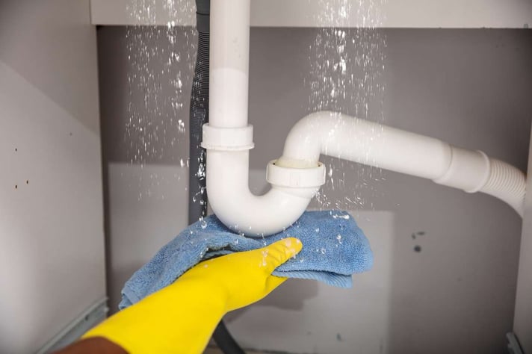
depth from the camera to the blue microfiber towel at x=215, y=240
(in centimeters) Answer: 84.6 centimeters
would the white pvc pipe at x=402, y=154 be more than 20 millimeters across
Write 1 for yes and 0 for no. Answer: 1
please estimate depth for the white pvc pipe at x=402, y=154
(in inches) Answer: 36.6 inches
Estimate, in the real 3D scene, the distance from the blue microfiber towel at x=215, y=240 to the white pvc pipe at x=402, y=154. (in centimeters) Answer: 23.6 centimeters
